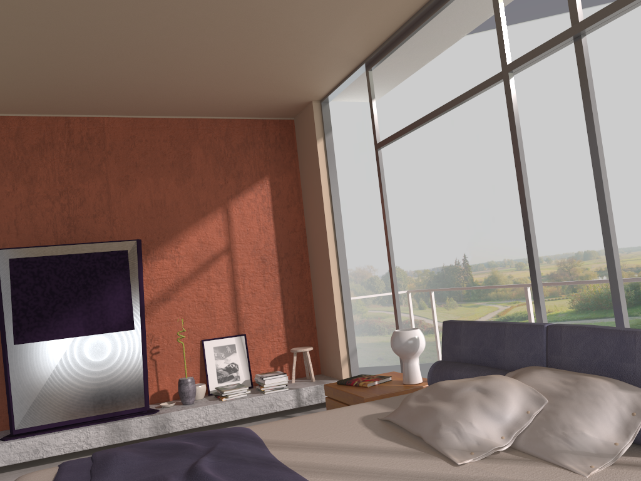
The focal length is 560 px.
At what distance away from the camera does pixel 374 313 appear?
22637 millimetres

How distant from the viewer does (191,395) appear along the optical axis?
517cm

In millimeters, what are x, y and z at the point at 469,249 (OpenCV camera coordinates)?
(5818, 354, 21634)

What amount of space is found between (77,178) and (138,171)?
57cm

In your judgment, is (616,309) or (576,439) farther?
(616,309)

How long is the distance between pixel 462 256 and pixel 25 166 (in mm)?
18500

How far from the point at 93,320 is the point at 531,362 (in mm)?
3761

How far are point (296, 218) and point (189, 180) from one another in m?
1.23

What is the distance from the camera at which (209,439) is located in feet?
8.50

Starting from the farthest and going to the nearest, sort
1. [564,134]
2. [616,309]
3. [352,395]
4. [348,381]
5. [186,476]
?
1. [564,134]
2. [348,381]
3. [352,395]
4. [616,309]
5. [186,476]

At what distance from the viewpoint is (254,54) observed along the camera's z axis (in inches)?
177

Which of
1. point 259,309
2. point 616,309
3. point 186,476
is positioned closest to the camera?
point 186,476

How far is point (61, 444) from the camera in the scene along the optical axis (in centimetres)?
457

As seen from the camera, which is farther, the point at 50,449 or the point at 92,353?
the point at 92,353

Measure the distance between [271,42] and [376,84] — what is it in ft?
5.06

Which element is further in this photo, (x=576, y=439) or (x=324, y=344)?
(x=324, y=344)

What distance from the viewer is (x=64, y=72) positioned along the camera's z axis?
4.46 metres

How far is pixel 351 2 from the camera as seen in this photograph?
3822 millimetres

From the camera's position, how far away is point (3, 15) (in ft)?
11.5

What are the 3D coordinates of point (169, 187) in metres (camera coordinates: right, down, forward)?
(-1.56, -0.54, 5.71)

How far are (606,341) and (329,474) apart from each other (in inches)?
49.1

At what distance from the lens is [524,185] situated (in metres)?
3.22

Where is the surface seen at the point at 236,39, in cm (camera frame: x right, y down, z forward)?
(-64, -152, 419)
